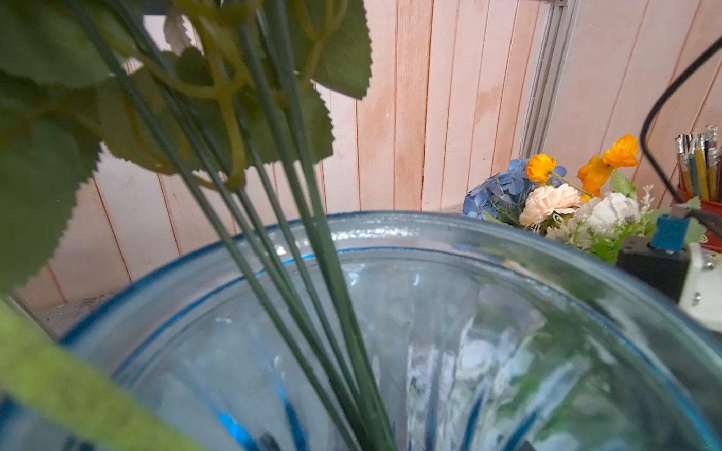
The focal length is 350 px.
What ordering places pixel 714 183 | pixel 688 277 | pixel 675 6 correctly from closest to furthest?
1. pixel 688 277
2. pixel 714 183
3. pixel 675 6

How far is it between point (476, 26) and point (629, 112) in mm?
292

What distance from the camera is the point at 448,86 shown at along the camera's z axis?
0.601 m

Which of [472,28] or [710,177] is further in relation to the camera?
[472,28]

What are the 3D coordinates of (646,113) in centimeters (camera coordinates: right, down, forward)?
(46.8, -17.1, 54.9)

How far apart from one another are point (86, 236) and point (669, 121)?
0.833 metres

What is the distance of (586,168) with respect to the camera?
0.436 metres

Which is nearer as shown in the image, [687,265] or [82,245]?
[687,265]

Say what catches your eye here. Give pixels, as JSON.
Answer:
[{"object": "blue vase", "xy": [437, 290]}]

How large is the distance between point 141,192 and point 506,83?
0.614 m

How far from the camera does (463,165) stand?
2.209ft

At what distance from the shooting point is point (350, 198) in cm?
58.4

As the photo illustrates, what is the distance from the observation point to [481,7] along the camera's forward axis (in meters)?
0.580

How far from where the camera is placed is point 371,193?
597mm

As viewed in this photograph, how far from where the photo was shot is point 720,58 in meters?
0.463

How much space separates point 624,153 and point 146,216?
59.3 centimetres

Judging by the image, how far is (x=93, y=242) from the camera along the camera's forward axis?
44.8 cm

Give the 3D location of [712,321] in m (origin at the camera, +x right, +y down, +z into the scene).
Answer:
(0.155, 0.040, 0.137)
